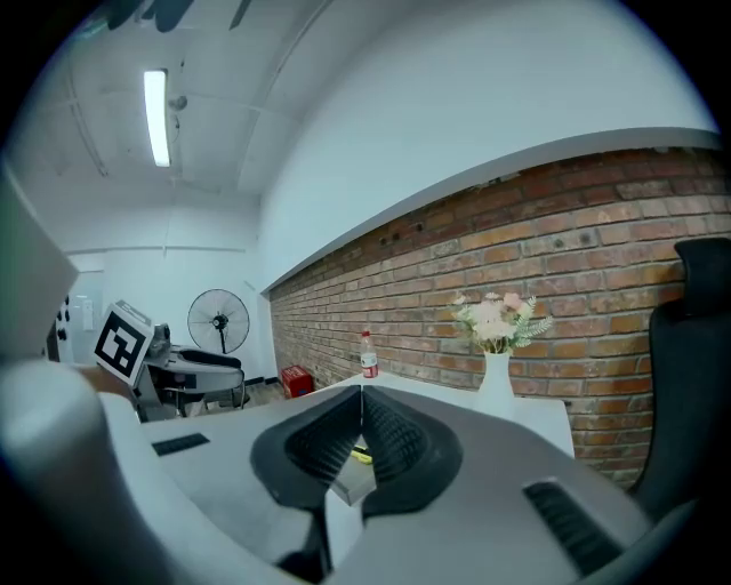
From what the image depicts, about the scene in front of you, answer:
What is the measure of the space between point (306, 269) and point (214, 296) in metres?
1.385

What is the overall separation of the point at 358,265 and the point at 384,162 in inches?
19.54

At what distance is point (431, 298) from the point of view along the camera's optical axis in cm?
60.8

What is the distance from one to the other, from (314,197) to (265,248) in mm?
1344

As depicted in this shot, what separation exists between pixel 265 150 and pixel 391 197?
214.7cm

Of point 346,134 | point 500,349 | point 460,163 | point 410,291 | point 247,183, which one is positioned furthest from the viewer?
point 247,183

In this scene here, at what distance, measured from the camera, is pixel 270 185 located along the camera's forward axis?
77.90 inches

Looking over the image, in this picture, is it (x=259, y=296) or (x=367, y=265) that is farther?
(x=259, y=296)

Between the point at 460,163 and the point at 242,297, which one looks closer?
the point at 460,163

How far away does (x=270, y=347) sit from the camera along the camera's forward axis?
2285mm

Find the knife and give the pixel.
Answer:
(361, 457)

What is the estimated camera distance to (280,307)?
6.342 ft

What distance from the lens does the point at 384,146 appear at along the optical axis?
55.8 cm

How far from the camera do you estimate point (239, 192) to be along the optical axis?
7.037 ft

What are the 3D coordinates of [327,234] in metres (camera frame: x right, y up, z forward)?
(-0.206, 0.312, 0.860)

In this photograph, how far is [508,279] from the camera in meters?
0.418

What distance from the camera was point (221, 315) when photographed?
65.42 inches

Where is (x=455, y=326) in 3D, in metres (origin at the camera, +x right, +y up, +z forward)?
(0.299, -0.107, 0.541)
